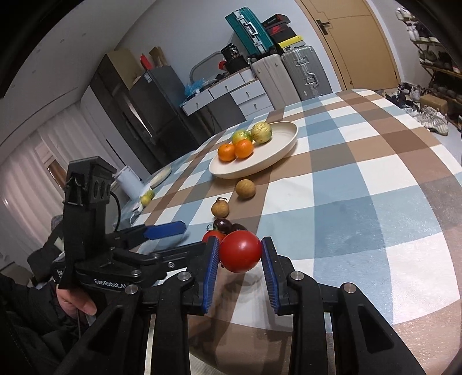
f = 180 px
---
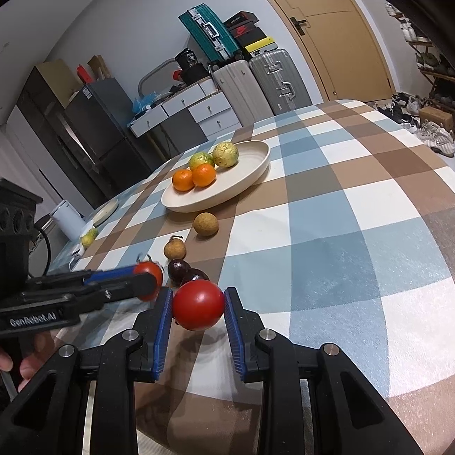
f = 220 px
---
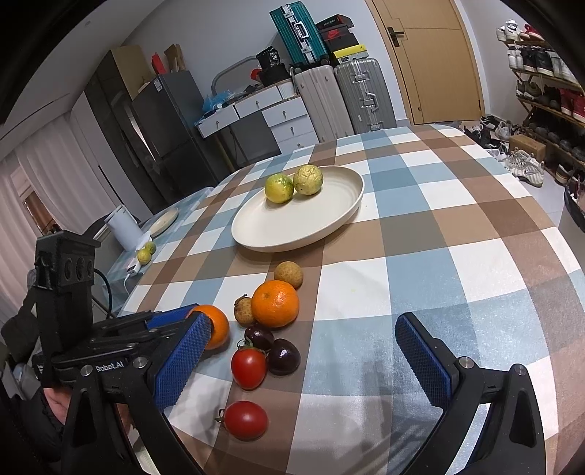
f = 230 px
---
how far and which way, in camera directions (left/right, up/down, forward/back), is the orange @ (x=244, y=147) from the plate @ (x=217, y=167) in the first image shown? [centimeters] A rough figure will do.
6 cm to the right, 4 cm up and 2 cm back.
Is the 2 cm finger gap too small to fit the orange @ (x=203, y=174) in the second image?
Yes.
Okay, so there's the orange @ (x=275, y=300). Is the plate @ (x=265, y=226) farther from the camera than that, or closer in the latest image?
Farther.
